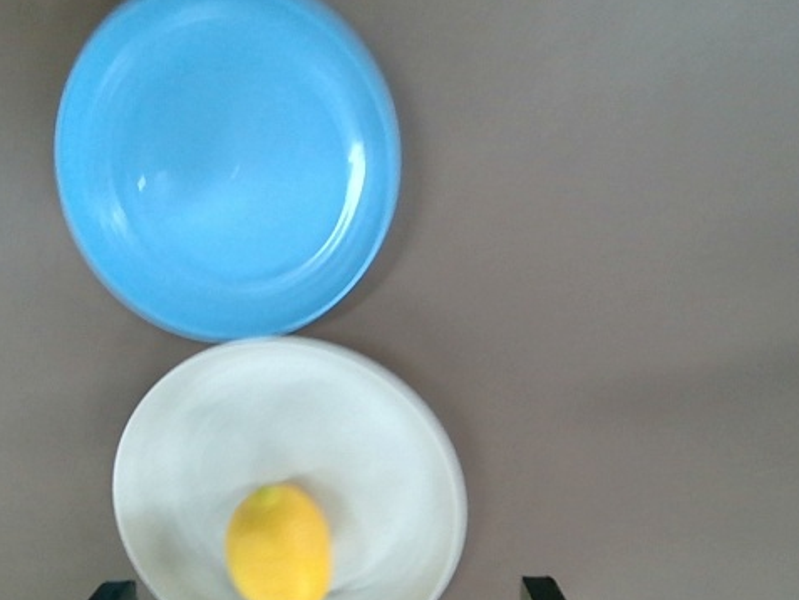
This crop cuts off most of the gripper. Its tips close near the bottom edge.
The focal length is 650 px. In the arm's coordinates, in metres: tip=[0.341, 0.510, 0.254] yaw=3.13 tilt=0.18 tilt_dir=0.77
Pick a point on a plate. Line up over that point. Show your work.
Plate: pixel (354, 428)
Where the gripper would land: (402, 353)
Offset right in the picture ≈ -0.031 m
Offset up in the picture ≈ -0.049 m
Picture right, in the arm's axes = (cos(yaw), sin(yaw)) = (cos(3.13), sin(3.13)) = (-1.000, 0.012)
Picture up, in the arm's axes = (-sin(yaw), cos(yaw)) = (-0.012, -1.000)
Move = offset right × picture right + offset up × picture up = -0.031 × (-1.000, 0.012) + (-0.049) × (-0.012, -1.000) = (0.032, 0.049) m
Target = tip + move = (0.341, 0.510) + (0.032, 0.049) = (0.373, 0.559) m
Length of the move = √(0.032² + 0.049²) = 0.059 m
Lined up already (within 0.02 m)? 0.059 ≥ 0.02, so no
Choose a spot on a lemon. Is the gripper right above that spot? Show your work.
Lemon: pixel (280, 550)
Where the gripper would land: (402, 353)
Offset right in the picture ≈ -0.072 m
Offset up in the picture ≈ -0.112 m
Picture right, in the arm's axes = (cos(yaw), sin(yaw)) = (cos(3.13), sin(3.13)) = (-1.000, 0.012)
Picture up, in the arm's axes = (-sin(yaw), cos(yaw)) = (-0.012, -1.000)
Move = offset right × picture right + offset up × picture up = -0.072 × (-1.000, 0.012) + (-0.112) × (-0.012, -1.000) = (0.073, 0.111) m
Target = tip + move = (0.341, 0.510) + (0.073, 0.111) = (0.414, 0.621) m
Length of the move = √(0.073² + 0.111²) = 0.133 m
Lined up (within 0.02 m)? 0.133 ≥ 0.02, so no
